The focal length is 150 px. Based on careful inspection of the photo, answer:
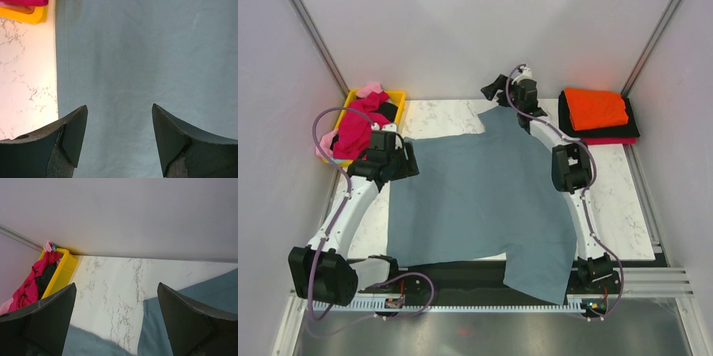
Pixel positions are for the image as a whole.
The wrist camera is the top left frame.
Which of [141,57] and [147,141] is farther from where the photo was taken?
[147,141]

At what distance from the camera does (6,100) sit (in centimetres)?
28.3

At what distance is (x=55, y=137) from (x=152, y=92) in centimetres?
26.6

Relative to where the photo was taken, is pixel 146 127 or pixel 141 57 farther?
pixel 146 127

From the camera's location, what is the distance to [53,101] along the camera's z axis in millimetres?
296

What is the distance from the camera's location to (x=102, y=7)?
0.284m

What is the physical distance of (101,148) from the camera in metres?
0.324

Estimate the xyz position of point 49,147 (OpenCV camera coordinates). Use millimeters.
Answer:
(-34, 28, 72)

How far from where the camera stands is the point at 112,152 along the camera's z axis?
1.081ft

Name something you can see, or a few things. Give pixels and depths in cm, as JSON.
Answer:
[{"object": "cloth", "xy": [149, 55], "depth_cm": 31.0}]

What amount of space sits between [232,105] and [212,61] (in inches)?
4.81

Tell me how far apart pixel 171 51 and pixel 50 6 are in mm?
251

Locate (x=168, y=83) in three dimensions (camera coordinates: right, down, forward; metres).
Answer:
(0.108, -0.012, 0.325)

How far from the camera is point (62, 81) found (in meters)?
0.293

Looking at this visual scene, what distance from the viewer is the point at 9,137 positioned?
29.3cm

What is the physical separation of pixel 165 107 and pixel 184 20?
190 millimetres

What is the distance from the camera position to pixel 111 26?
0.292 meters

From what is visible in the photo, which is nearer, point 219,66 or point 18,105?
point 18,105
